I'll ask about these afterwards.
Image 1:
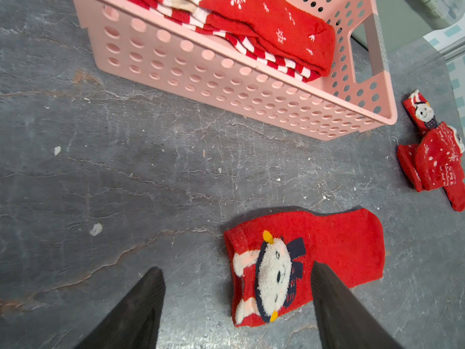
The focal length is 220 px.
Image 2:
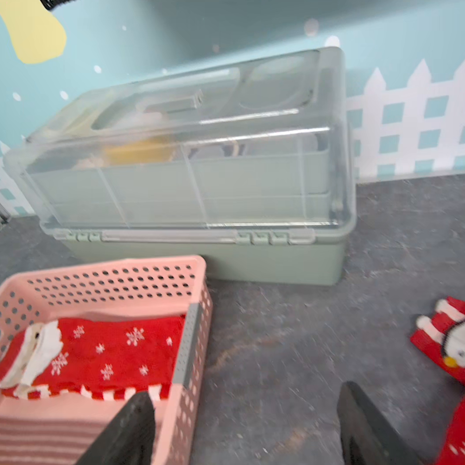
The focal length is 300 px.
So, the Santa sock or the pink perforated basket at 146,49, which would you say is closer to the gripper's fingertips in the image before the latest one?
Santa sock
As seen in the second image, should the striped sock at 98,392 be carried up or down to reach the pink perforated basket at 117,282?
up
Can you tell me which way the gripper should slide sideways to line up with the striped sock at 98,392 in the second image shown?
left
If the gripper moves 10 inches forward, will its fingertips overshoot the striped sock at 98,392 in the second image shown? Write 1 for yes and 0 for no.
1
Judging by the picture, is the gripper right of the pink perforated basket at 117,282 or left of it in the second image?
right
